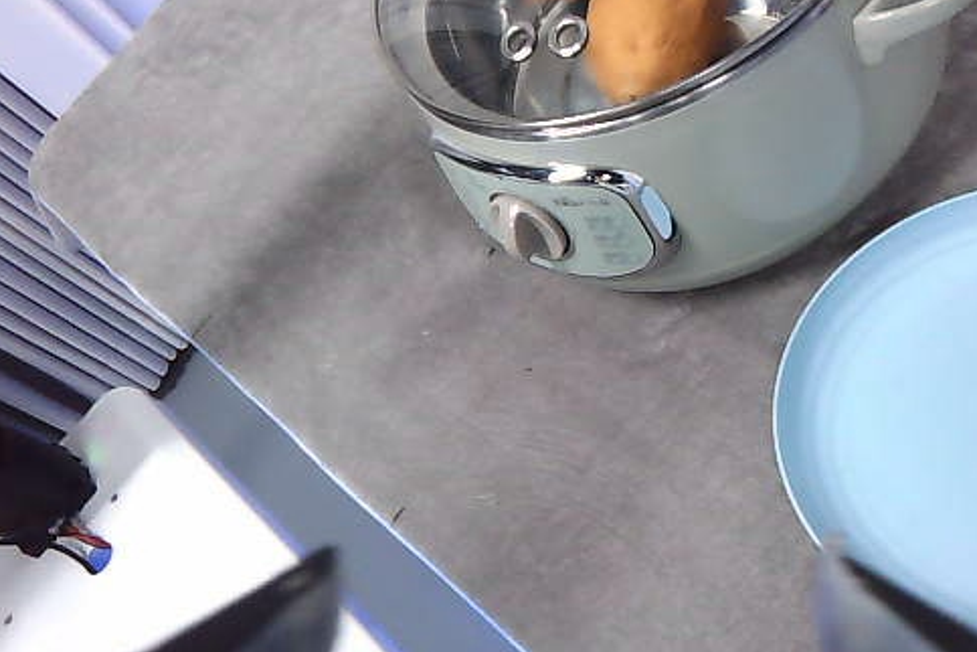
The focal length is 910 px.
Prompt: In a list sorted by increasing x-coordinate, would an object exactly at the image centre come after or before the orange-brown potato?
Response: before

Prompt: Which way should the camera pan to push the orange-brown potato out of the frame as quickly as possible: right or left?
Response: left

